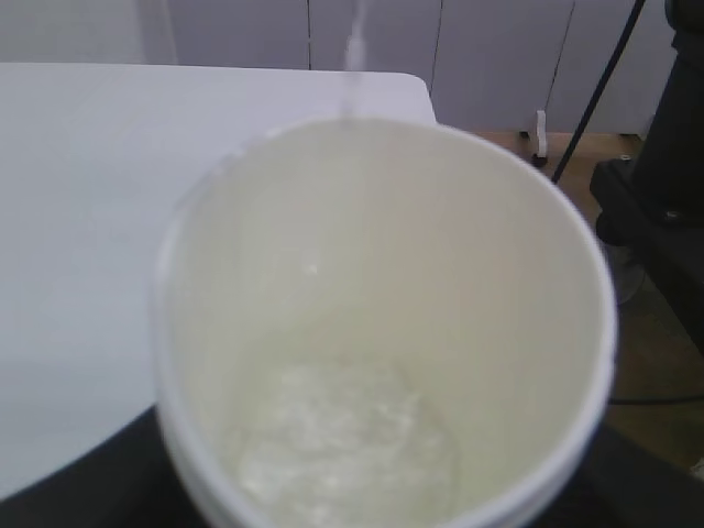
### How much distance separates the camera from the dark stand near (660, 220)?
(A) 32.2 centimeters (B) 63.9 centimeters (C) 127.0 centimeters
A

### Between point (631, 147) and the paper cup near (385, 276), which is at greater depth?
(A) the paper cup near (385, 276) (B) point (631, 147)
B

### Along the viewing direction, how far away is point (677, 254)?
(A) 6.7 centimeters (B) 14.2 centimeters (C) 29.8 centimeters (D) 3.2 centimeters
C

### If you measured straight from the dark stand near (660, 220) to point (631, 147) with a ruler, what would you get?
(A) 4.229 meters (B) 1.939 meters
B

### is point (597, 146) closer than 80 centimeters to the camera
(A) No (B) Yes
A

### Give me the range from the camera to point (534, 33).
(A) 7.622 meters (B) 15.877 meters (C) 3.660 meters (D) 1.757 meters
D

